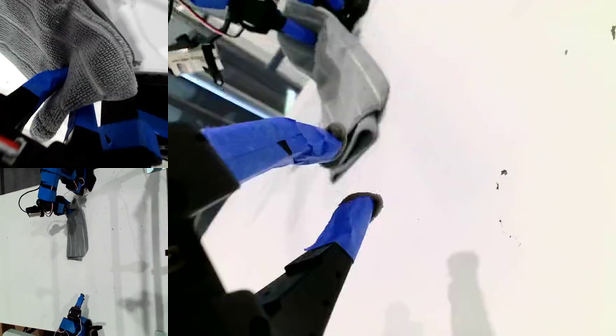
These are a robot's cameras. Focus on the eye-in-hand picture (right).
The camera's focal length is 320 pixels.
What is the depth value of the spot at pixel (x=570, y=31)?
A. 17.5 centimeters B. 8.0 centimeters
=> A
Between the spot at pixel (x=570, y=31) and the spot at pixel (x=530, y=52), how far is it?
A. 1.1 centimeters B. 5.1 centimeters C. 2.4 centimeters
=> C
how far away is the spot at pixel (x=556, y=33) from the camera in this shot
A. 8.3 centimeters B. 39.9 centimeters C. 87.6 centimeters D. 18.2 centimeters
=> D
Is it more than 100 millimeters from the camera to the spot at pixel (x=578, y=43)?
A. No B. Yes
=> B
